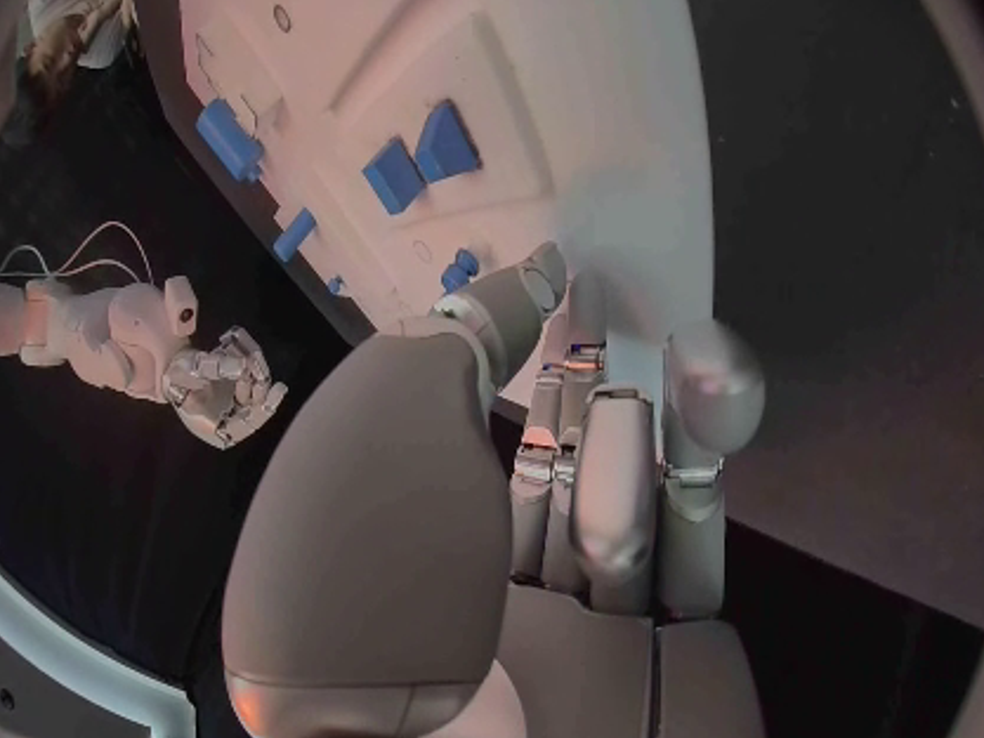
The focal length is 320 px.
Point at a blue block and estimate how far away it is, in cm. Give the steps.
Location: (442, 149)
Edges: (428, 119), (455, 174)
Size in the image = √((455 - 428)² + (174 - 119)²) = 61 px
Real size ≈ 1.8 cm
Distance from the camera = focal length × real size / size in the image = 320 × 1.8 / 61 = 9.4 cm
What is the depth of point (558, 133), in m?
0.09
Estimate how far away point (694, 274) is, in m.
0.09
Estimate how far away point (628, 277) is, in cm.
11.3
